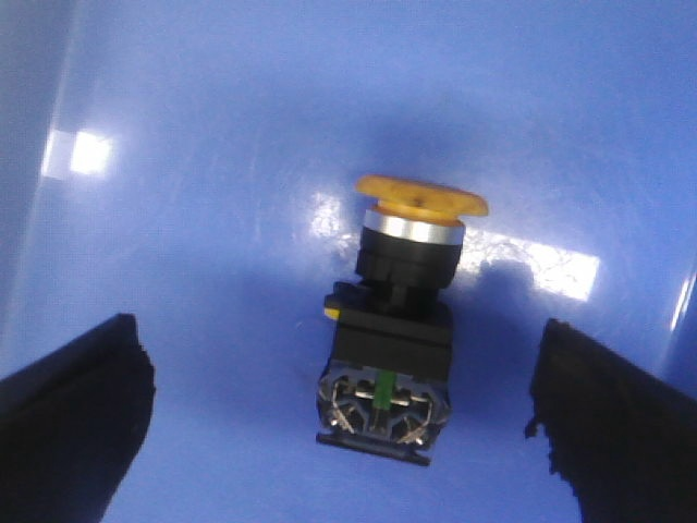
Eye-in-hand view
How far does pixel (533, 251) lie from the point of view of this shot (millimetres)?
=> 171
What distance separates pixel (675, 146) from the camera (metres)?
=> 0.165
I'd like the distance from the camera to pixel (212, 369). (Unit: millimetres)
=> 180
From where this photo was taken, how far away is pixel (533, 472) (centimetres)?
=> 17.4
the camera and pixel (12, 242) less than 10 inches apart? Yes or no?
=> yes
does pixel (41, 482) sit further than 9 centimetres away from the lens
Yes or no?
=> no
